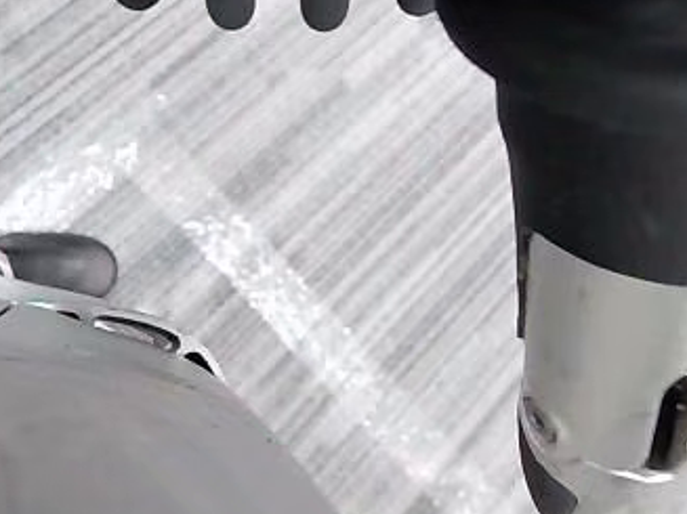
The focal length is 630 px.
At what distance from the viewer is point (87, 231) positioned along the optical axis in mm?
537

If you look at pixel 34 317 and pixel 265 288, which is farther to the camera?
pixel 265 288

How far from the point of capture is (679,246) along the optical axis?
0.07 m

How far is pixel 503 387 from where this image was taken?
70.7 cm

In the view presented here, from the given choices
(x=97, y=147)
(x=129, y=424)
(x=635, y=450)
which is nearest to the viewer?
(x=635, y=450)

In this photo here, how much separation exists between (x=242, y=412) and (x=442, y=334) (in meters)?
0.49

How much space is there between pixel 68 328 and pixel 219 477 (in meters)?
0.10

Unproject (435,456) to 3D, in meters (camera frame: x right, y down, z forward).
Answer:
(0.092, 0.199, 0.679)

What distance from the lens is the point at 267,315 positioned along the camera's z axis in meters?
0.60

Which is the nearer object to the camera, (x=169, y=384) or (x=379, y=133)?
(x=169, y=384)

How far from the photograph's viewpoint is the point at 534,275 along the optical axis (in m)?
0.09

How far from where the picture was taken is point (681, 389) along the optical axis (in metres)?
0.09

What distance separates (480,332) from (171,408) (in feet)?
1.82

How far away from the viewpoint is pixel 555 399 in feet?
0.32

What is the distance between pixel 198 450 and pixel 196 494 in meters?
0.02

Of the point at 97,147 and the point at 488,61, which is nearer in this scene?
the point at 488,61

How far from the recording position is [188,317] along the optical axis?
0.57m

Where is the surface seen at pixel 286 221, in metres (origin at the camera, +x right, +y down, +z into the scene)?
(-0.055, -0.035, 0.605)

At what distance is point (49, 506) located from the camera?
0.374 ft

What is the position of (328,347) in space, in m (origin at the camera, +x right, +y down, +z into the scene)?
(-0.015, 0.086, 0.629)

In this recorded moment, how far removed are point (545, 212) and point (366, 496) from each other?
0.62 m

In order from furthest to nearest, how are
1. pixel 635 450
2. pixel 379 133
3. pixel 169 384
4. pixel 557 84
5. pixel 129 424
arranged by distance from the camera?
1. pixel 379 133
2. pixel 169 384
3. pixel 129 424
4. pixel 635 450
5. pixel 557 84

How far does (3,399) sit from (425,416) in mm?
562
